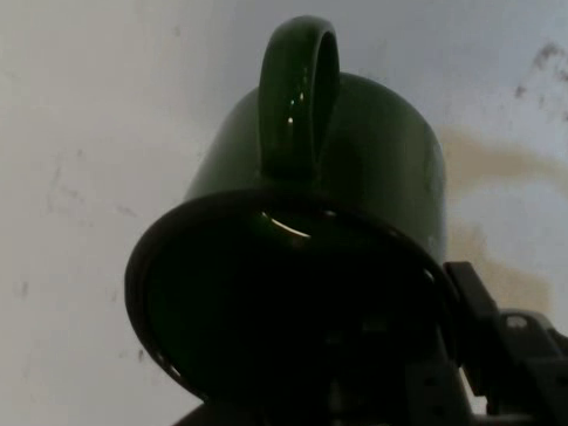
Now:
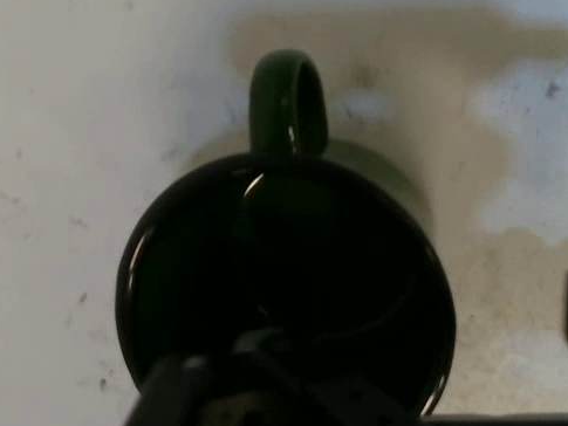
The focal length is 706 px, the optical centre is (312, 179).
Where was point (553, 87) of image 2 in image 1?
[520, 89]
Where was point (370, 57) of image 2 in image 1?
[373, 67]
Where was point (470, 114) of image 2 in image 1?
[454, 111]
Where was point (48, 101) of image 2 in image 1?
[108, 108]
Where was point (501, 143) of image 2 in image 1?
[481, 135]
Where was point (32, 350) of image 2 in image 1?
[78, 327]
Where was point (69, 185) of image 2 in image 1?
[121, 178]
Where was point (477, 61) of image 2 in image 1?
[459, 69]
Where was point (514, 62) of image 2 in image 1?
[489, 69]
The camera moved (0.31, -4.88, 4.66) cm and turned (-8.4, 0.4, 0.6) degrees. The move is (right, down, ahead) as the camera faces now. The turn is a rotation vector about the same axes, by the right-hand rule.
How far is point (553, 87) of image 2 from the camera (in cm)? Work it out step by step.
In image 1: (520, 89)
Lens distortion: small
Corrected for the turn = (520, 89) rotated by (8.4, -0.4, -0.6) degrees = (519, -21)
Shift in y = -21 - 87 = -108 px
Pixels from centre = -21 - 179 = -200 px
Depth = (focal length * move down - pixels from centre * move ahead) / shift = (706 * (-4.88) - (-200) * 4.66) / (-108) = (-3445.28 - (-932)) / (-108) = -2513.28 / (-108) = 23.3 cm
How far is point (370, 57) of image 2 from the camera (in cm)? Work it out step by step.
In image 1: (373, 67)
Lens distortion: small
Corrected for the turn = (373, 67) rotated by (8.4, -0.4, -0.6) degrees = (368, -43)
Shift in y = -43 - 57 = -100 px
Pixels from centre = -43 - 179 = -222 px
Depth = (focal length * move down - pixels from centre * move ahead) / shift = (706 * (-4.88) - (-222) * 4.66) / (-100) = (-3445.28 - (-1034.52)) / (-100) = -2410.76 / (-100) = 24.1 cm
